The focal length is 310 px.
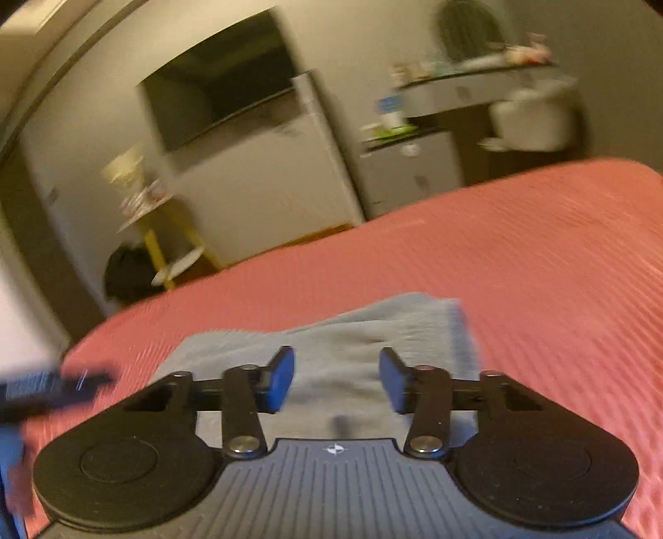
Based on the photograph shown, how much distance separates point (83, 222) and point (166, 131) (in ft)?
3.719

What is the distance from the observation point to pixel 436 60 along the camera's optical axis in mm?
1276

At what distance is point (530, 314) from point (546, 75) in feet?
5.064

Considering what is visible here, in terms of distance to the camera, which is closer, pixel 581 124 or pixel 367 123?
pixel 581 124

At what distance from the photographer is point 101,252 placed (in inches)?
77.48

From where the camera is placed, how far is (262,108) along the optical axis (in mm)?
1574

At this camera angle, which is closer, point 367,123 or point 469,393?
point 469,393

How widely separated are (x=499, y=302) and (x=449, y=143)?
1200mm

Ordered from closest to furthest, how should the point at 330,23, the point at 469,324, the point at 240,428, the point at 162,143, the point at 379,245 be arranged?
the point at 240,428 < the point at 469,324 < the point at 379,245 < the point at 330,23 < the point at 162,143

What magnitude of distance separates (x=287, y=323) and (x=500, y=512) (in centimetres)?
38.1

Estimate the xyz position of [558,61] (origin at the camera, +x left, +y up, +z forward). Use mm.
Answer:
(-1113, 1116, 948)

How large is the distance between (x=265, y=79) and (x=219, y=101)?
292 millimetres

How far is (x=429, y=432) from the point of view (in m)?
0.062

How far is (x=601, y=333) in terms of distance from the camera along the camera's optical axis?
205 mm

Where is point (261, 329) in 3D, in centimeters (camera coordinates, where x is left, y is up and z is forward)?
(10.5, -6.4, 41.7)

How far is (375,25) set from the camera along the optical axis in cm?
124.4

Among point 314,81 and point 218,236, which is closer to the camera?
point 314,81

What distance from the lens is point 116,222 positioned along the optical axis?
1.860 meters

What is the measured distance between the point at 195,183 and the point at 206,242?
1.365 feet

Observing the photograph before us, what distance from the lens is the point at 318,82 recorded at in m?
1.289

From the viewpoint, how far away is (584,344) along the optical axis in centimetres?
20.6

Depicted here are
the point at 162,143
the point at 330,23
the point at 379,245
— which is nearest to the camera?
the point at 379,245

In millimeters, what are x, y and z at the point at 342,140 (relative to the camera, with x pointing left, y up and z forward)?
(-26, 710, 1437)
